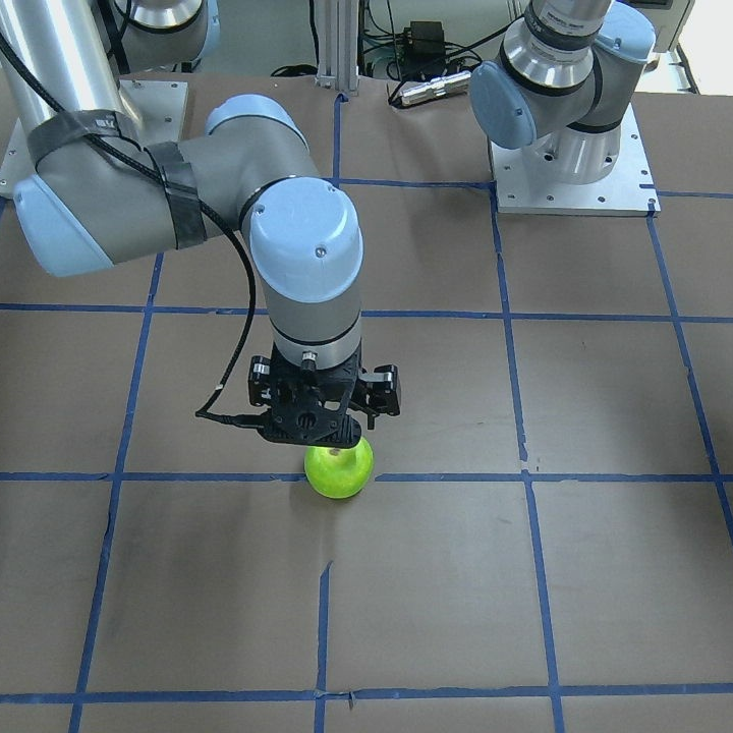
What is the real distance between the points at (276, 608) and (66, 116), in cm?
52.6
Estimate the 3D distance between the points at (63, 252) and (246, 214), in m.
0.13
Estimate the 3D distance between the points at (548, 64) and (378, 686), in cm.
73.1
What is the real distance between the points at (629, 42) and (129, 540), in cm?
86.7
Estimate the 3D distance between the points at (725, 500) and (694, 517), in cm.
4.8
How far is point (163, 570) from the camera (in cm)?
79.3
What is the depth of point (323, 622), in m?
0.77
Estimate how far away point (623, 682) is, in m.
0.75
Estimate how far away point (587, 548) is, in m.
0.83
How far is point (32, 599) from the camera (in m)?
0.77
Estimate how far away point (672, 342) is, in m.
0.98
